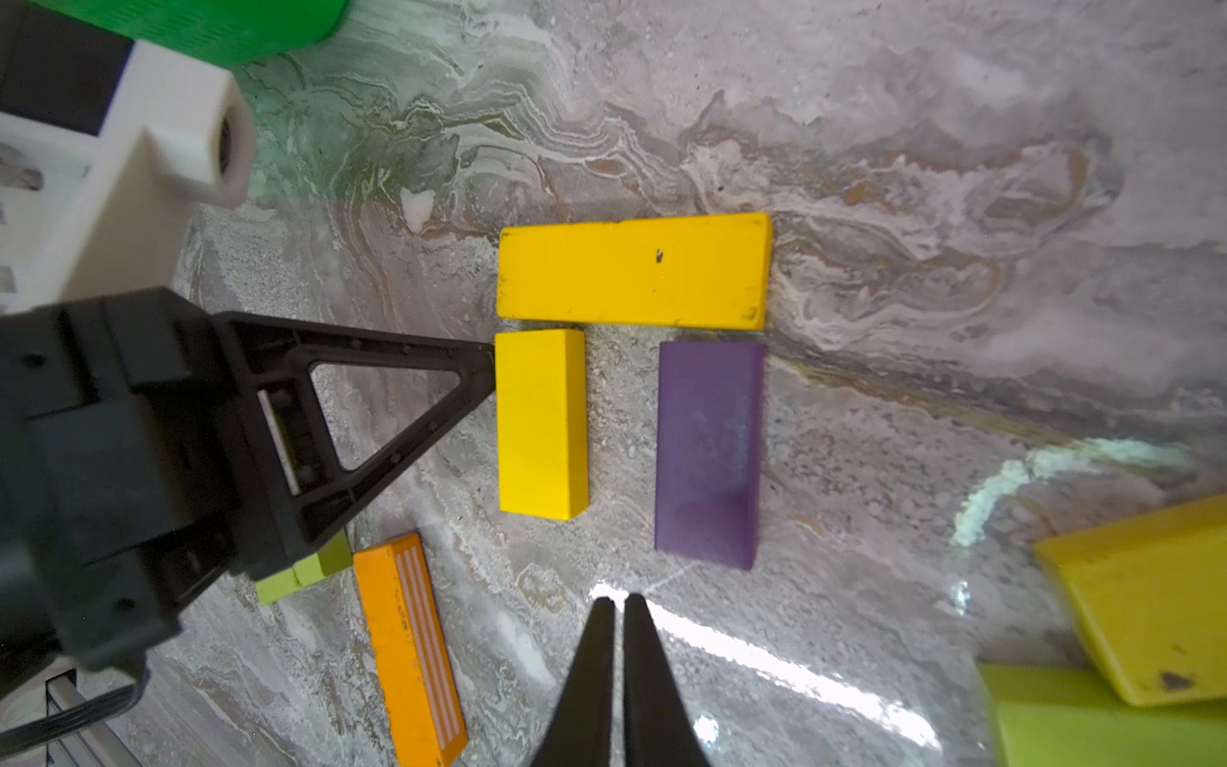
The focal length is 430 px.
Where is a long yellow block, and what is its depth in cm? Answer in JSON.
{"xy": [679, 273], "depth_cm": 12.6}
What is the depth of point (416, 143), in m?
0.188
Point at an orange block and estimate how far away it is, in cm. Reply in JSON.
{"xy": [390, 568], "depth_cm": 18.3}
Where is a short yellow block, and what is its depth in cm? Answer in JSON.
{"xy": [1114, 560], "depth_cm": 9.0}
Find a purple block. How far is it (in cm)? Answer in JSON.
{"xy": [709, 417], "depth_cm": 12.3}
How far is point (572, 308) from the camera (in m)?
0.141
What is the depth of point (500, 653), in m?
0.178
